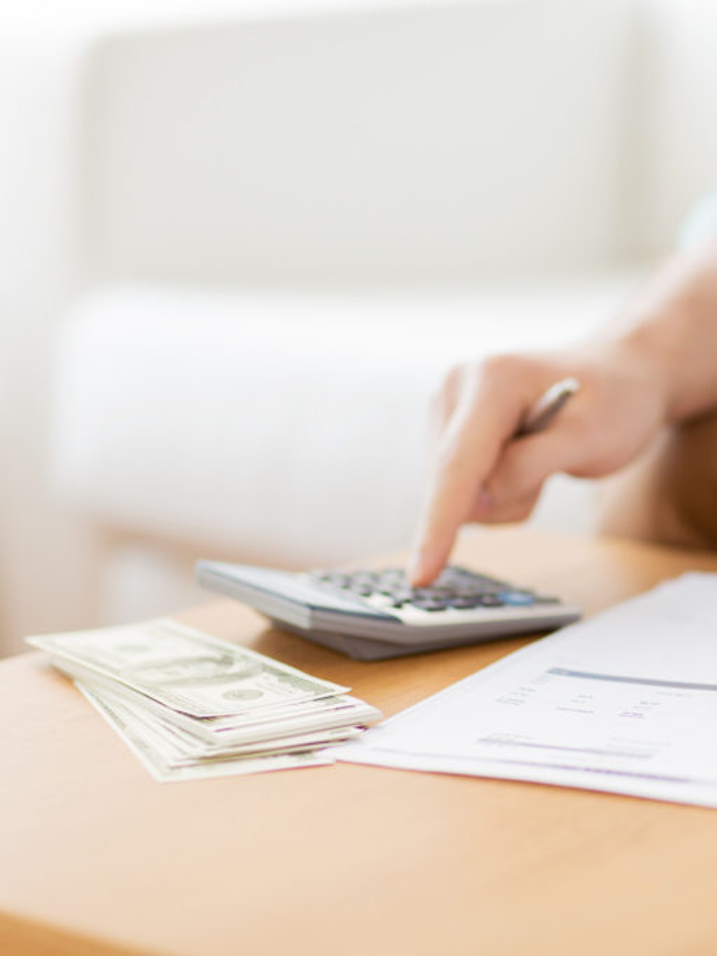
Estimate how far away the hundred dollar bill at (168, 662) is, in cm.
147.2
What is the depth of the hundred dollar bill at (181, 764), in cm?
138.3
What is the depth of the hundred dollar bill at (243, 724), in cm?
140.7
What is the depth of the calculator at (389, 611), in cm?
154.6
